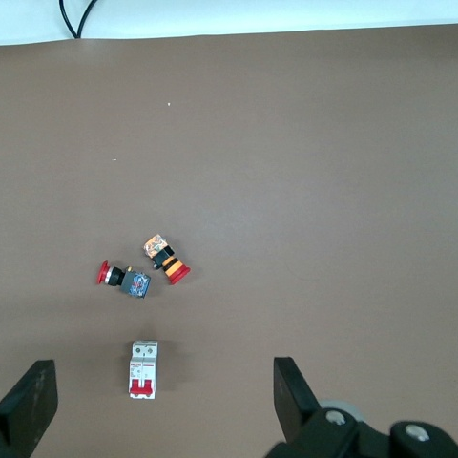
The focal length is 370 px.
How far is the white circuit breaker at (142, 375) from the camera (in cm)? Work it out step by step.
Physical size ≈ 7.8 cm
Edge pixels: (142, 398), (144, 341)
Apparent size = √((144 − 142)² + (398 − 341)²) = 57 px
Distance from the camera = focal length × physical size ÷ apparent size = 370 × 7.8 ÷ 57 = 50.6 cm
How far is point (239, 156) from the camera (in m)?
0.60
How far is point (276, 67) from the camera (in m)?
0.61
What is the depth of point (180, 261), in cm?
56.6
